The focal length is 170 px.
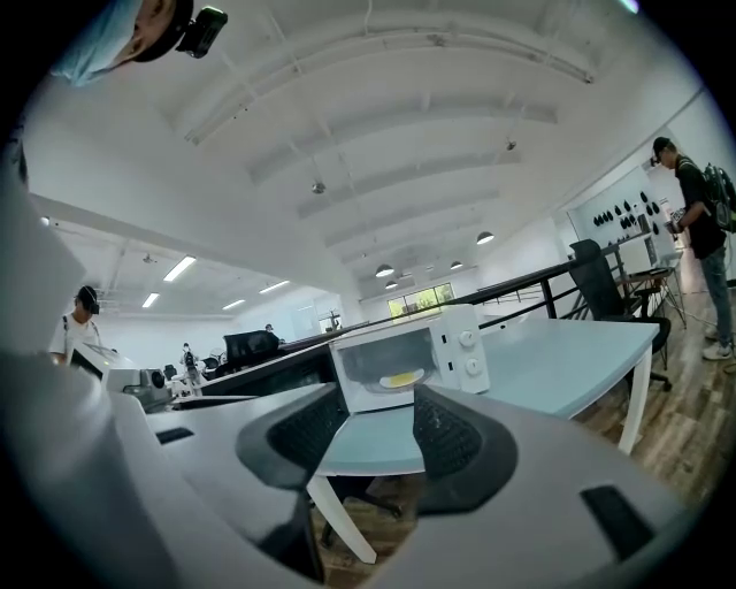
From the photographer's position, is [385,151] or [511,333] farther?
[385,151]

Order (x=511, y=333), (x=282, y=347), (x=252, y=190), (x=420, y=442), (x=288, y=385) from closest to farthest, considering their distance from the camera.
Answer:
(x=420, y=442) < (x=288, y=385) < (x=511, y=333) < (x=282, y=347) < (x=252, y=190)

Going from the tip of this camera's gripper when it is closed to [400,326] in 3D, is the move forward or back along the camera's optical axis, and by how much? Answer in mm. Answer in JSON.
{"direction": "forward", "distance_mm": 366}

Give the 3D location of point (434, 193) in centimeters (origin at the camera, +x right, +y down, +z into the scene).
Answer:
(156.0, -250.8, 372.1)

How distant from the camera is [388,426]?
0.393 metres

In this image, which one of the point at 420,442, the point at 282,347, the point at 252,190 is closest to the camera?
the point at 420,442

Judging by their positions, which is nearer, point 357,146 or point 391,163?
point 357,146

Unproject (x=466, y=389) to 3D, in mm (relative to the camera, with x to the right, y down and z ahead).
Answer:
(257, 246, 396)

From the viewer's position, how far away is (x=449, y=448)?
0.200ft

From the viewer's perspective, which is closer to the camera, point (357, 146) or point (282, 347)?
point (282, 347)

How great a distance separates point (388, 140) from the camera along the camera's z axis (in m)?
2.267

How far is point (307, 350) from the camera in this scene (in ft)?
1.362

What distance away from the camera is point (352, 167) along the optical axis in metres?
2.654

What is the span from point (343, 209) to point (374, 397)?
12.889 ft

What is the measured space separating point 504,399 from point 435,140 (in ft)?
12.272

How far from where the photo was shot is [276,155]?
1973 millimetres

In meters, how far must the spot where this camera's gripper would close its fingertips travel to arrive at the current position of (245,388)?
0.276

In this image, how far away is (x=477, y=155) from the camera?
2.678m

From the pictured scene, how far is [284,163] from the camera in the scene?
7.050ft

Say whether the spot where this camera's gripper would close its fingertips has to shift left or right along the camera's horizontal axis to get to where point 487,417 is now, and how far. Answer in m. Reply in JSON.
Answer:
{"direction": "right", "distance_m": 0.052}

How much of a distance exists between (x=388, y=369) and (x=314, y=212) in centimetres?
369.7

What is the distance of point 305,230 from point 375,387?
4.039 m

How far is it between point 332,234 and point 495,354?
174.99 inches

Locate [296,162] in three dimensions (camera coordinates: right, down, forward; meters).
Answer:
(-1.147, -2.090, 2.190)

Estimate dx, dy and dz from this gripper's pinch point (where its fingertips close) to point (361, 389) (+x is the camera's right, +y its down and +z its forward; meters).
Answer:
(-0.022, 0.271, 0.459)

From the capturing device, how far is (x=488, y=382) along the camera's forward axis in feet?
1.263

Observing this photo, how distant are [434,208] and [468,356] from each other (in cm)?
476.7
